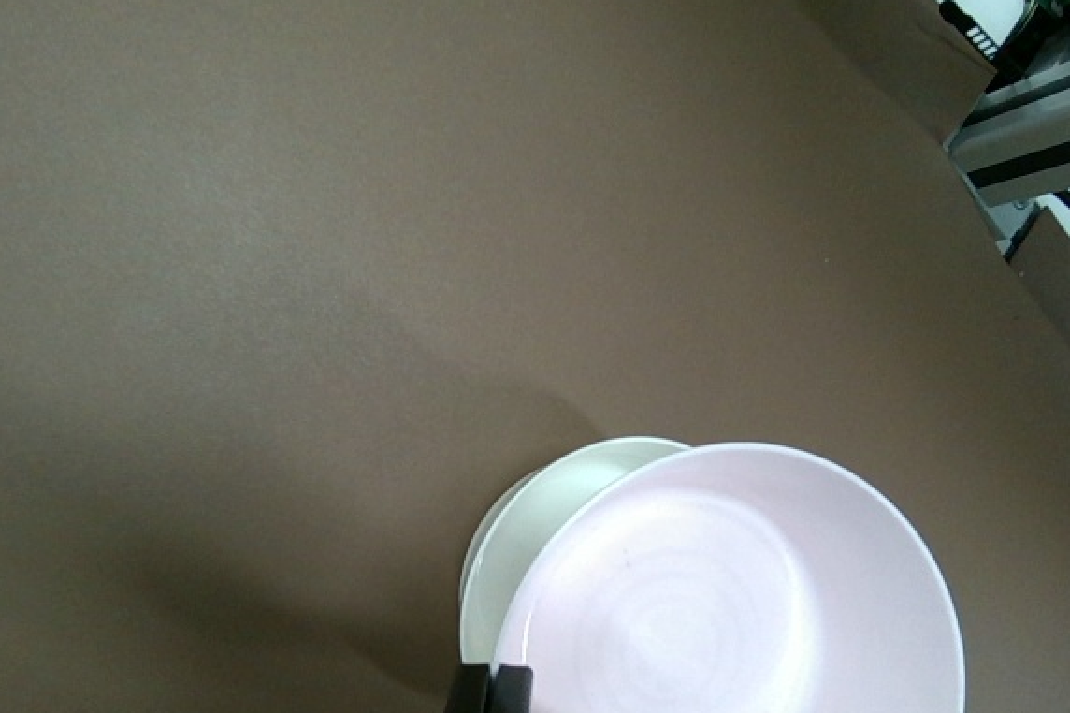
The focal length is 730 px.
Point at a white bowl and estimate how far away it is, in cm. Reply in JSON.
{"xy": [737, 622], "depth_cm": 19.7}
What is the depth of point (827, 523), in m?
0.178
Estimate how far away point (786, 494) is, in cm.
17.7
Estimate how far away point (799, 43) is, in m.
0.303
